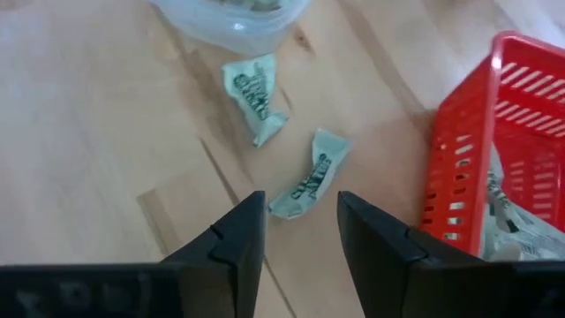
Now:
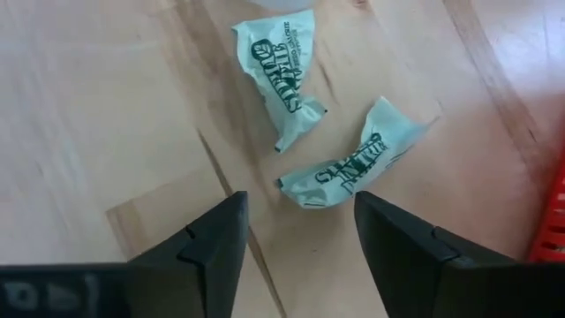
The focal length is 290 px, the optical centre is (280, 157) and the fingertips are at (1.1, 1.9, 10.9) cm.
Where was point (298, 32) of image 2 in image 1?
[264, 68]
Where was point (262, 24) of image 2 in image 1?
[240, 65]
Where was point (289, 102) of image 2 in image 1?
[260, 113]
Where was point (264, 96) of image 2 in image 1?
[244, 112]
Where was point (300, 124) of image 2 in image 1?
[269, 127]
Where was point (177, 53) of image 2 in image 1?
[184, 87]
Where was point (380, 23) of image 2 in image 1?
[321, 61]
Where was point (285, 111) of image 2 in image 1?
[258, 120]
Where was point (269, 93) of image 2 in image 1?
[247, 108]
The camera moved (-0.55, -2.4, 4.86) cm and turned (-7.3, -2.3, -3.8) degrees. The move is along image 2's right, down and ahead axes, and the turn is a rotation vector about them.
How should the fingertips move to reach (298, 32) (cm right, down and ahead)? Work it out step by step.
In image 1: (264, 68)
Lens distortion: small
With the camera's turn undone = (264, 68) rotated by (7.3, 2.3, 3.8) degrees = (283, 25)
Shift in x = 283 - 298 = -15 px
Pixels from centre = 283 - 280 = 3 px
Depth = (focal length × move right - pixels from centre × move ahead) / shift = (290 × (-0.55) - 3 × 4.86) / (-15) = (-159.5 - 14.58) / (-15) = -174.08 / (-15) = 11.6 cm
Right of the camera = (x - centre x) × depth / focal length = (298 - 280) × 11.6 / 290 = 0.7 cm
Down from the camera = (y - centre y) × depth / focal length = (32 - 157) × 11.6 / 290 = -5.0 cm
Offset = (right, down, depth) - fingertips = (0.7, -5.0, 11.6) - (1.1, 1.9, 10.9) = (-0.4, -6.9, 0.7) cm
Is that point where the fingertips would close? no
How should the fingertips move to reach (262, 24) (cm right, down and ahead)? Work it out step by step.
In image 1: (240, 65)
Lens distortion: small
With the camera's turn undone = (240, 65) rotated by (7.3, 2.3, 3.8) degrees = (258, 21)
Shift in x = 258 - 262 = -4 px, too small to triangulate
Depth ≈ 10.6 cm
Right of the camera = (x - centre x) × depth / focal length = (262 - 280) × 10.6 / 290 = -0.7 cm
Down from the camera = (y - centre y) × depth / focal length = (24 - 157) × 10.6 / 290 = -4.9 cm
Offset = (right, down, depth) - fingertips = (-0.7, -4.9, 10.6) - (1.1, 1.9, 10.9) = (-1.8, -6.8, -0.3) cm
Is that point where the fingertips would close? no
